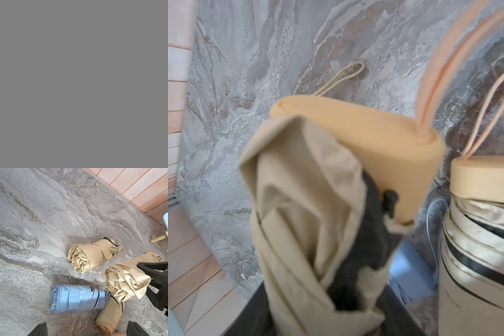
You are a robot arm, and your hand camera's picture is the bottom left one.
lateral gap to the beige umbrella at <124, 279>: Right 7.4 cm.
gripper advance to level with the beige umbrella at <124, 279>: 12.4 cm.
